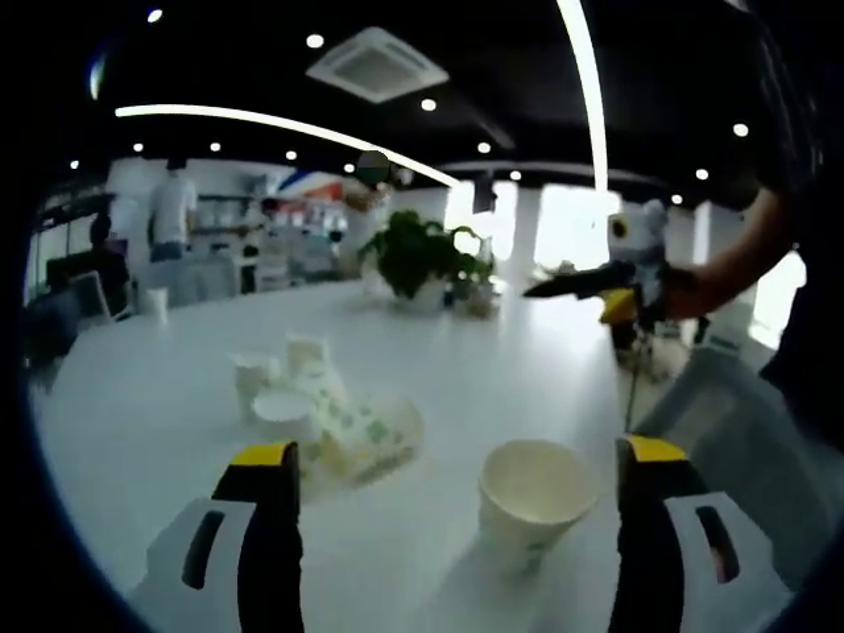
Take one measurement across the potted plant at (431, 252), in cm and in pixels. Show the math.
Physical size ≈ 26.8 cm
Edges: (392, 288), (460, 227)
Apparent size = sqrt((460 - 392)^2 + (288 - 227)^2) = 91 px
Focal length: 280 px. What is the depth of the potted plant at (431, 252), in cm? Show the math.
Depth = focal length * physical size / apparent size = 280 * 26.8 / 91 = 82.5 cm
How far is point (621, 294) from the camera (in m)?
0.209
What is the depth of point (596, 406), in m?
0.376
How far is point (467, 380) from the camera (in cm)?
44.1
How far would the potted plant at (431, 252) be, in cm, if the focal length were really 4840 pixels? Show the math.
Depth = focal length * physical size / apparent size = 4840 * 26.8 / 91 = 1425.4 cm
